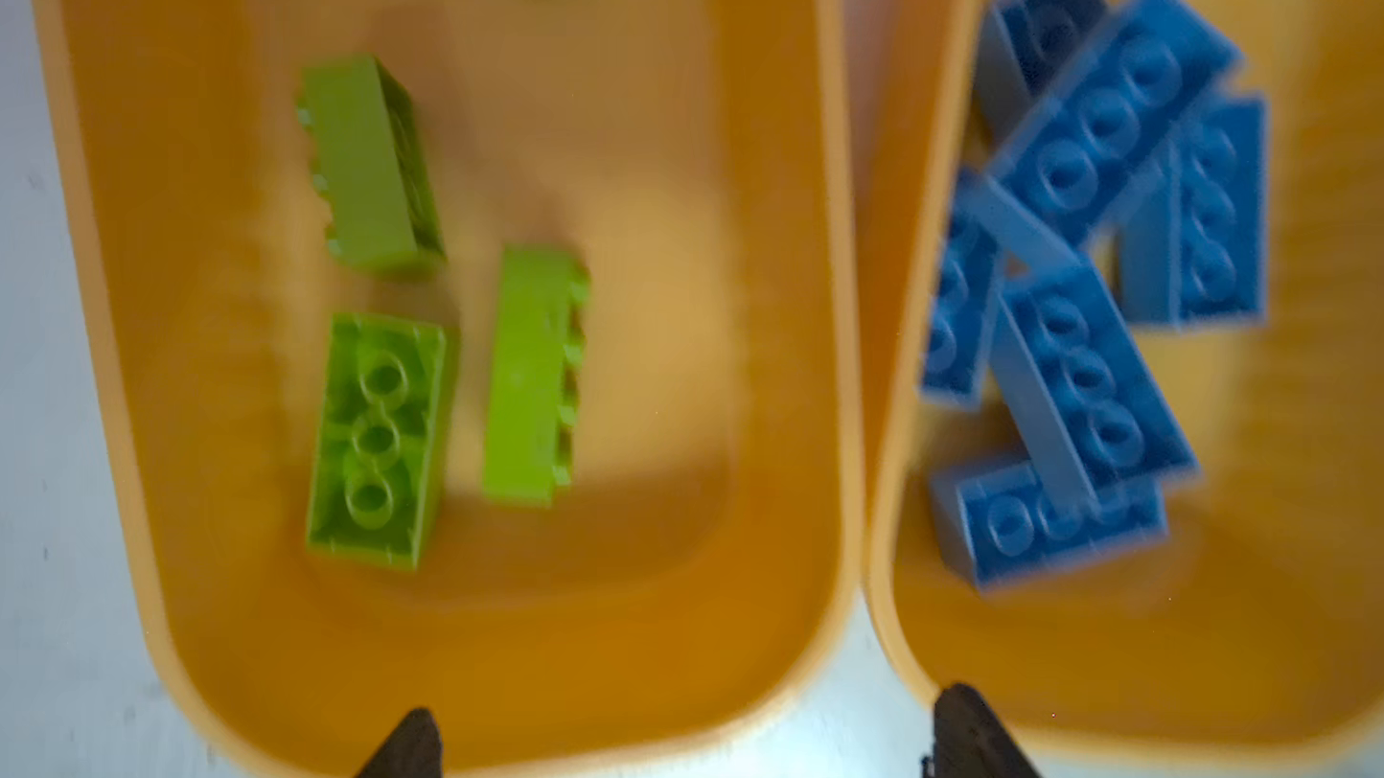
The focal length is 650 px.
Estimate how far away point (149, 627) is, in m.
0.141
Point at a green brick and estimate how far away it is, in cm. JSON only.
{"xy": [375, 490], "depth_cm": 18.5}
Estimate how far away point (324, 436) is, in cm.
18.1
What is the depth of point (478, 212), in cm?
19.9
